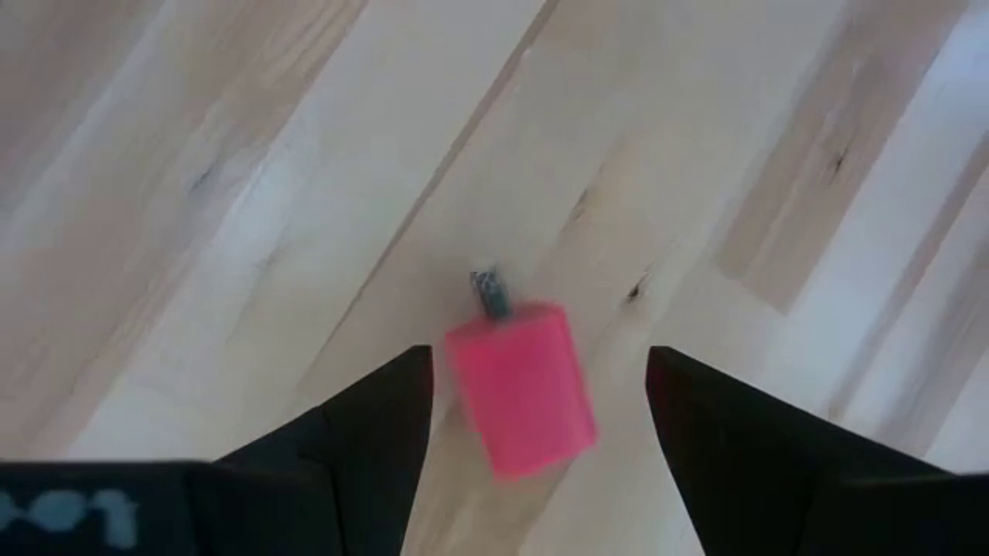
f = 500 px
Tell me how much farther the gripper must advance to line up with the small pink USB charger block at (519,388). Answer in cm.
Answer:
approximately 1.9 cm
